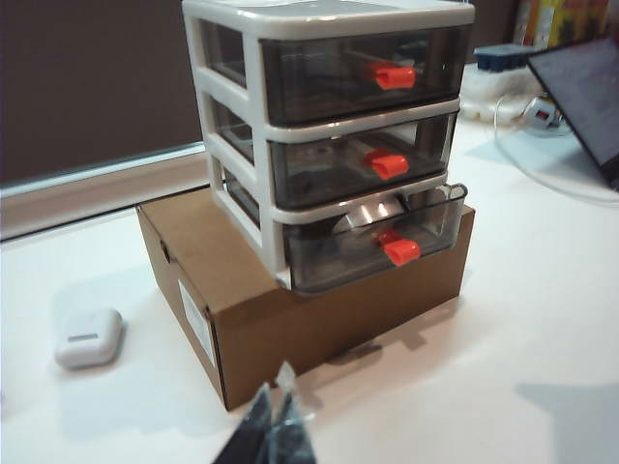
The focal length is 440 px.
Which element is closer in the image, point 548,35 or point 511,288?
point 511,288

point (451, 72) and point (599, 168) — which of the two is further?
point (599, 168)

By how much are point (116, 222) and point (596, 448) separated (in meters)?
0.519

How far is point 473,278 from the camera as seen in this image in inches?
17.38

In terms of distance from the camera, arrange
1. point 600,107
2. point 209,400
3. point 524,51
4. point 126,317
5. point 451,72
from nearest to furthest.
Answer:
point 451,72 < point 209,400 < point 126,317 < point 600,107 < point 524,51

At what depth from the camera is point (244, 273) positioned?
11.66 inches

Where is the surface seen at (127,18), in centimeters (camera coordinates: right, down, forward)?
(-24.5, -27.6, 56.8)

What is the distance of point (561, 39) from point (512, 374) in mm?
1027

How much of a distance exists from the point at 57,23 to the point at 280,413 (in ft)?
1.713

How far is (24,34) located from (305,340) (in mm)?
496

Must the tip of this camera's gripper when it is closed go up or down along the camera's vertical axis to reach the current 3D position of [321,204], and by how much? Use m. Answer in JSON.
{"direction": "up", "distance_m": 0.055}

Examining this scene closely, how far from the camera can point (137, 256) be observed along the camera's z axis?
0.475 metres

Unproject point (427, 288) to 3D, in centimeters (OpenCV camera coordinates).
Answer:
(9.6, 4.8, 38.4)

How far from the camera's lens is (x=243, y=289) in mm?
282

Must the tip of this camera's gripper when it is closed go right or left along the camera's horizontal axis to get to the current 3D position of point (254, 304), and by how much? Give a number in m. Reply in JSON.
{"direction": "left", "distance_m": 0.031}

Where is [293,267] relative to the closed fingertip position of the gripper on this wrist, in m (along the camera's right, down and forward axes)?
(-0.005, -0.018, 0.167)

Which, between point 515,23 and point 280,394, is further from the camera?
point 515,23

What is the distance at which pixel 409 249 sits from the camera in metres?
0.275

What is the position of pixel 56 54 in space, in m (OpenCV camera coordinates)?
(-0.322, -0.220, 0.542)

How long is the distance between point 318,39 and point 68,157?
1.720 feet

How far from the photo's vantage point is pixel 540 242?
499 millimetres

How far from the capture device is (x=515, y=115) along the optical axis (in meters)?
0.836

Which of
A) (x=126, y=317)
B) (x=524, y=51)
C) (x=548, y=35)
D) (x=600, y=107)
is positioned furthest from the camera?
(x=548, y=35)

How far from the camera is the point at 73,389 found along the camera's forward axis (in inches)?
12.88

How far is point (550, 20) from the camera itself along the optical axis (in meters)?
1.030

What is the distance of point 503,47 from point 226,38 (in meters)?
0.825

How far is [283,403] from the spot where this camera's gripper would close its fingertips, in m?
0.229
